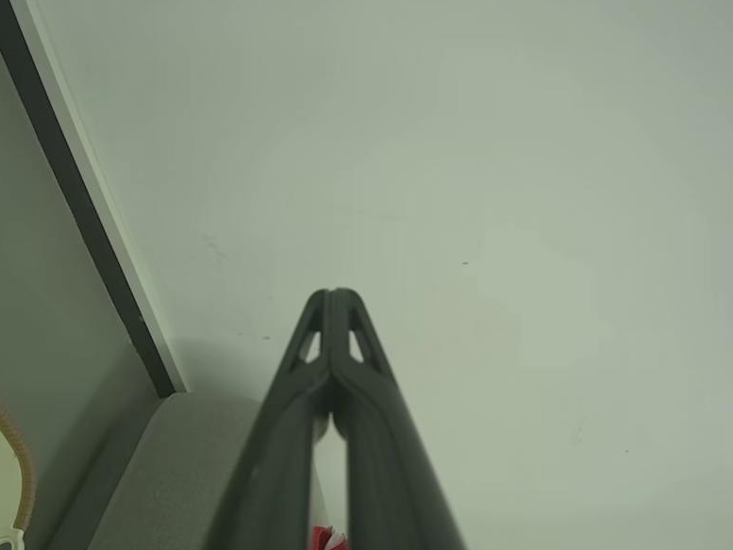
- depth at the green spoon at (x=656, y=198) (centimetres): Not in this picture
